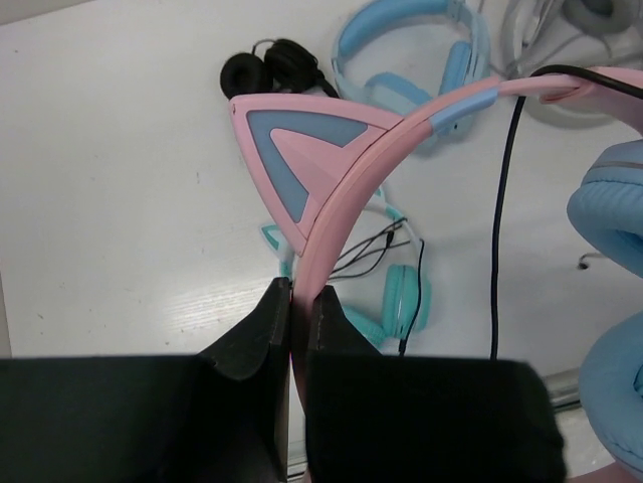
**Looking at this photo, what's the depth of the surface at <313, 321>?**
~103 mm.

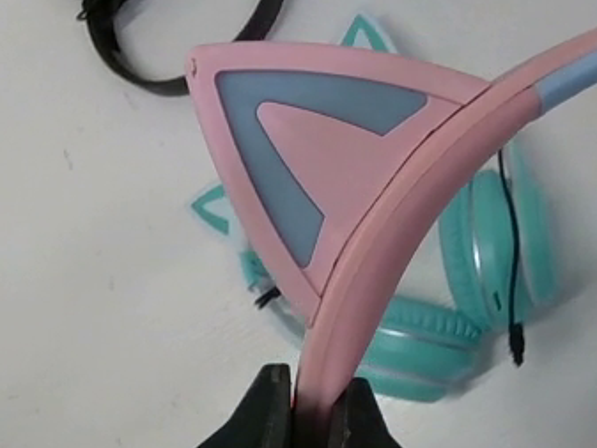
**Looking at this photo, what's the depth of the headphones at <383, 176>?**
~123 mm.

